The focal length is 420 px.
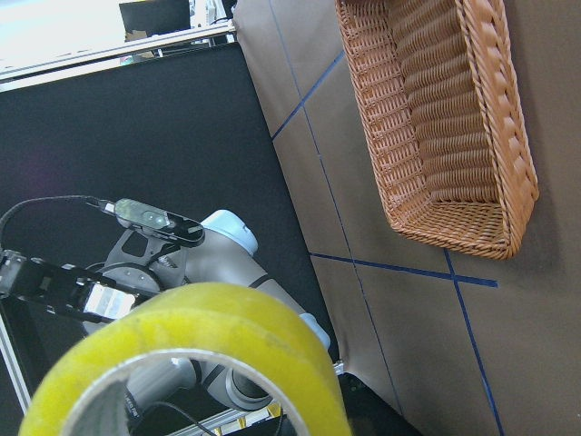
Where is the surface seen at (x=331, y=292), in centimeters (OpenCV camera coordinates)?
(12.3, 23.0, 128.2)

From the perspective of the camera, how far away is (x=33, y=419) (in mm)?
106

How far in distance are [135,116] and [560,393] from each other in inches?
50.09

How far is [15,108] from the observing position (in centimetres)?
124.9

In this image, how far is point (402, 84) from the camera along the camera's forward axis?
1.867 ft

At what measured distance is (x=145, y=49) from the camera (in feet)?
4.260

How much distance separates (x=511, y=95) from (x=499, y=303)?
27.2 cm

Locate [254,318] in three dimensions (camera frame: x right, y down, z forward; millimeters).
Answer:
(-10, 27, 112)

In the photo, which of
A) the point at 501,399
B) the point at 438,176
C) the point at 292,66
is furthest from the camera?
the point at 292,66

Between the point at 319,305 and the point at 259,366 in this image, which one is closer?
the point at 259,366

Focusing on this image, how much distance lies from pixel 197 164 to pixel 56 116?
439mm

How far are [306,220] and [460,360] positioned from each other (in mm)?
695

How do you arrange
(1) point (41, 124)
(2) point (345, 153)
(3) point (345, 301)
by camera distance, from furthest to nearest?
(1) point (41, 124) → (3) point (345, 301) → (2) point (345, 153)

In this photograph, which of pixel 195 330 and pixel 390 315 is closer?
pixel 195 330

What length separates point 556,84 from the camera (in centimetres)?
36.8

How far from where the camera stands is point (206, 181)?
136.6 centimetres

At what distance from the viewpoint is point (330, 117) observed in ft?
2.844

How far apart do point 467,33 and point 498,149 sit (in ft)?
0.339

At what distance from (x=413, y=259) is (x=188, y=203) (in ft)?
2.761

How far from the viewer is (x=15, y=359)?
1.142m

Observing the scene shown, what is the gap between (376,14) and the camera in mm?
557

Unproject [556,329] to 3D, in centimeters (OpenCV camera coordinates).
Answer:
(29.0, 12.3, 45.8)
